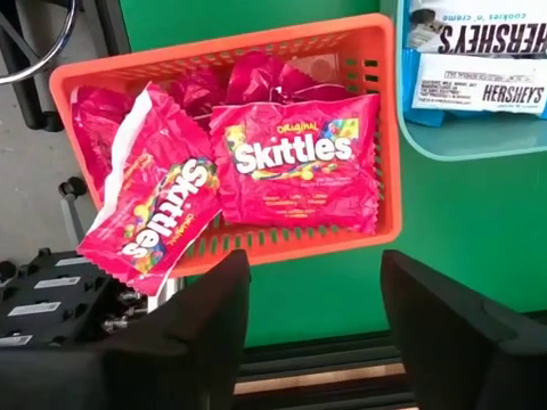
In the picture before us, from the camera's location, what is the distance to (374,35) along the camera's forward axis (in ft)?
0.539

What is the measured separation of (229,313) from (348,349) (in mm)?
239

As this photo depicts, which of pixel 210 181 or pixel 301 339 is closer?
pixel 210 181

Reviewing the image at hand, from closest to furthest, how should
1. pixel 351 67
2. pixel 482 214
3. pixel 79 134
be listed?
pixel 79 134 → pixel 351 67 → pixel 482 214

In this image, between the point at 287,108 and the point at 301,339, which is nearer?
the point at 287,108

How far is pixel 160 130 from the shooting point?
17.5 centimetres

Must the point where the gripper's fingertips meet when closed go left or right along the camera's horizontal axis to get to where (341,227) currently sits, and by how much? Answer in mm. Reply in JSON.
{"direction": "right", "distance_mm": 23}

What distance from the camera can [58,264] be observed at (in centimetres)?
42.8

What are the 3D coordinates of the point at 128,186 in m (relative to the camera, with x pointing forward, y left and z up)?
(0.176, 0.068, 0.009)

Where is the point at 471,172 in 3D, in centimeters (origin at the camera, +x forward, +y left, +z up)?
(24.6, -13.3, 2.2)

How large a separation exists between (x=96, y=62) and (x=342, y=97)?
11.8 cm

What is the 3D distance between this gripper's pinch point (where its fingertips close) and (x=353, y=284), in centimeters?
17.7

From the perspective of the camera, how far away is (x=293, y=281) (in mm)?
273

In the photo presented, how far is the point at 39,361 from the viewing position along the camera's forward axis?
0.116 ft

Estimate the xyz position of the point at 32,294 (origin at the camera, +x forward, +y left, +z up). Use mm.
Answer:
(377, 242, -90)

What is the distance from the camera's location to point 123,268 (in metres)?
0.185

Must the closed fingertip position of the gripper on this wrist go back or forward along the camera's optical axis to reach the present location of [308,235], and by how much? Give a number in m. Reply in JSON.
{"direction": "forward", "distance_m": 0.095}

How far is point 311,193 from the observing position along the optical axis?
0.193m

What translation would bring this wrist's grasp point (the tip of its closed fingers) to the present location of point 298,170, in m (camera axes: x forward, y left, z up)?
(0.079, 0.001, 0.036)

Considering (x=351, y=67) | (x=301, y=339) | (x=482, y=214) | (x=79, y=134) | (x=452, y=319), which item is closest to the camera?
(x=452, y=319)

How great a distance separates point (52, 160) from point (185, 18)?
1.062 metres

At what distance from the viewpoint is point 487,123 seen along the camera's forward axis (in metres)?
0.205

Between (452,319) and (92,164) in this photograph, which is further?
(92,164)

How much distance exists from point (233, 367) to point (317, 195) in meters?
0.123

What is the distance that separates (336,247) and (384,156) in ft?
0.176

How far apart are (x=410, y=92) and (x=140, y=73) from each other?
0.140 meters

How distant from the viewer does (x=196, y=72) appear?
19.4 centimetres
